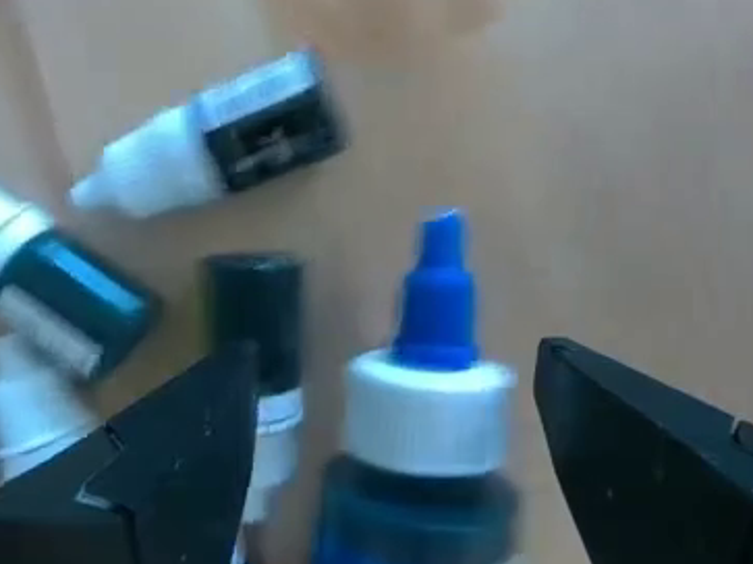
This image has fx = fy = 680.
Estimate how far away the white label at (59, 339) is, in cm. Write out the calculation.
Real span ≈ 2.1 cm
Edge pixels: (0, 293), (94, 367)
Span in pixels = √((94 - 0)² + (367 - 293)²) = 120 px
Depth = focal length × real span / span in pixels = 680 × 2.1 / 120 = 11.9 cm
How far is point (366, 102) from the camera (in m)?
0.128
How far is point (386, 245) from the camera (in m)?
0.130
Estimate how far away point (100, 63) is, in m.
0.127
